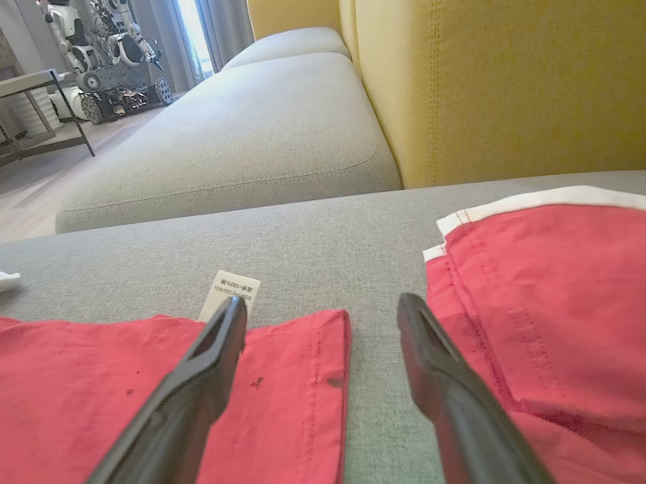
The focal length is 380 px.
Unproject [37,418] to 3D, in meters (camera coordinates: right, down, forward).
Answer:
(-0.145, 0.089, 0.176)

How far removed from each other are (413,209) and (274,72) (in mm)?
953

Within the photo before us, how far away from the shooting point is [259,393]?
0.169 meters

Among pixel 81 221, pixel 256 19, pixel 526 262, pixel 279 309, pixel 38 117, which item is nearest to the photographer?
pixel 526 262

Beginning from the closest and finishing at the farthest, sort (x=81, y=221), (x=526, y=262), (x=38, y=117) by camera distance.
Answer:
(x=526, y=262)
(x=81, y=221)
(x=38, y=117)

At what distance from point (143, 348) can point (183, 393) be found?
15.2 cm

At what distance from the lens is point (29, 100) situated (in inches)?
109.70

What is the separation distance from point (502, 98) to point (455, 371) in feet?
1.431

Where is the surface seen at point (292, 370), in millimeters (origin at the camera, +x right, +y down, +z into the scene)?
(-15, 63, 178)

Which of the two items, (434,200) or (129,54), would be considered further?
(129,54)

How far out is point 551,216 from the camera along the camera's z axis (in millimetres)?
200

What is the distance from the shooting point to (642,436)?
123 mm

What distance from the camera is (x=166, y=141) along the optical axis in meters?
0.674

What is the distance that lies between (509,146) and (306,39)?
174.5cm

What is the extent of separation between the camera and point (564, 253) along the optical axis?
0.575 ft

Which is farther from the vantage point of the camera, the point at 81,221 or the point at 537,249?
the point at 81,221

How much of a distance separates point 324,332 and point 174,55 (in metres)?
3.853

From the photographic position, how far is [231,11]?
3264mm

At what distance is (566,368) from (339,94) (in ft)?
2.546

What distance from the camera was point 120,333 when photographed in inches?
8.50

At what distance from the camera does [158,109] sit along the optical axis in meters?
3.102

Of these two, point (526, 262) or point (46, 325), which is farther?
point (46, 325)

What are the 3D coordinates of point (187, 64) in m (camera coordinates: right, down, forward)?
(-1.211, -1.577, 3.455)
